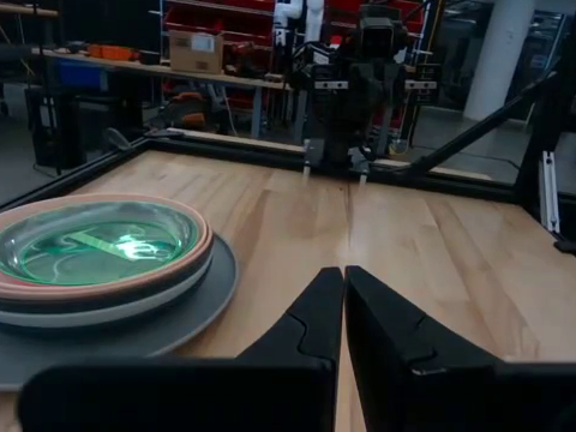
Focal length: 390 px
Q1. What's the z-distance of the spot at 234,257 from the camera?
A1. 423 millimeters

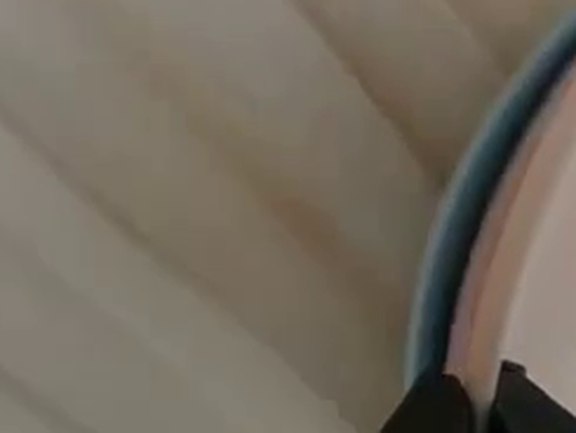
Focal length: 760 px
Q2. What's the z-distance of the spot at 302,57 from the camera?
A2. 160 millimeters

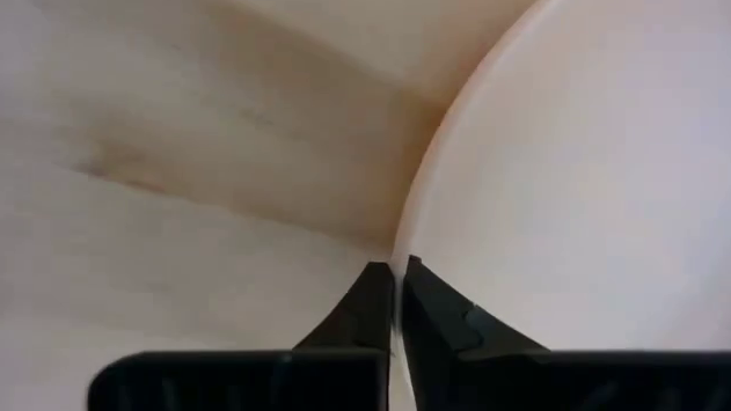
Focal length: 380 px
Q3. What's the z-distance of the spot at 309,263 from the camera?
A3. 114 millimeters

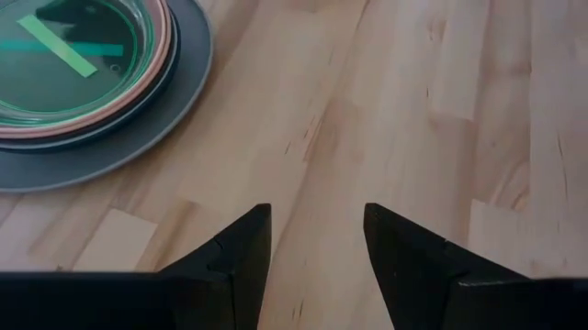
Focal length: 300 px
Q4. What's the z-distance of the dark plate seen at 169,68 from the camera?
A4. 265 millimeters

